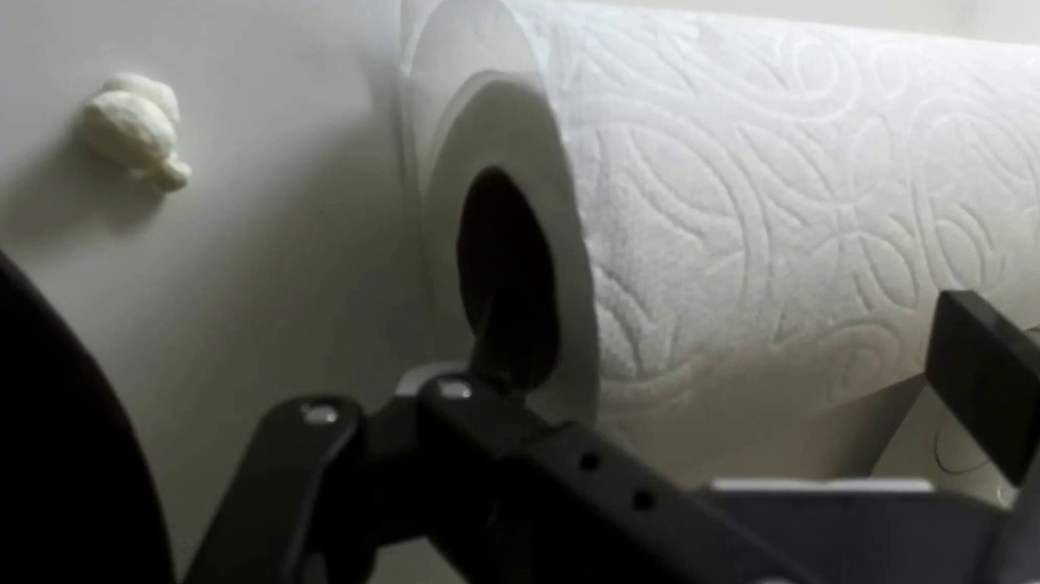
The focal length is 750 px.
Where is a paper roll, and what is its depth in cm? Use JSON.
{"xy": [781, 174], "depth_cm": 15.1}
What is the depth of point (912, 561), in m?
0.084
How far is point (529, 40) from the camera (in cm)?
13.7
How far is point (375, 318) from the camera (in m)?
0.182
